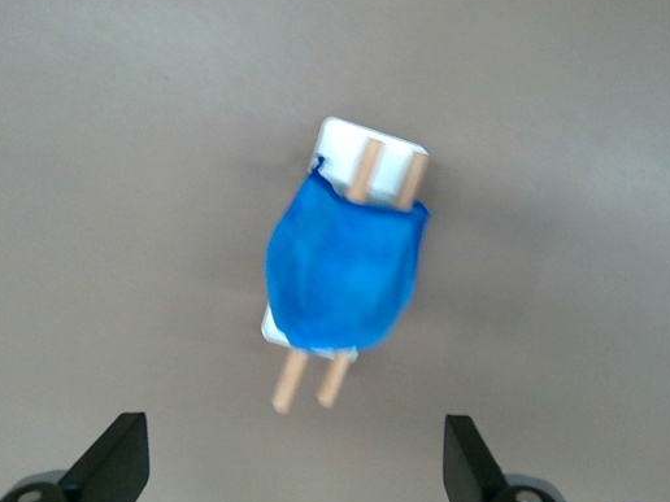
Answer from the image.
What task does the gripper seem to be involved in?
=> Handling a cloth draped over rods
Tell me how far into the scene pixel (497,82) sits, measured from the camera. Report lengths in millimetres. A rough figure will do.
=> Approximately 492 millimetres.
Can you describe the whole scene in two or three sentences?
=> A white rectangular object with two light wooden rods lies on a plain grey surface, with a blue cloth draped over its middle. The ends of the rods stick out beyond the cloth. Two black gripper fingers reach in from the bottom corners of the photo.
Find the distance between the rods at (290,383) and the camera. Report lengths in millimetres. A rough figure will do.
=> Approximately 427 millimetres.
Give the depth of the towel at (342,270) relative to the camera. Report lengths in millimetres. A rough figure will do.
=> Approximately 402 millimetres.
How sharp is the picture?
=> The picture is somewhat blurry, with soft edges on the objects in the middle.
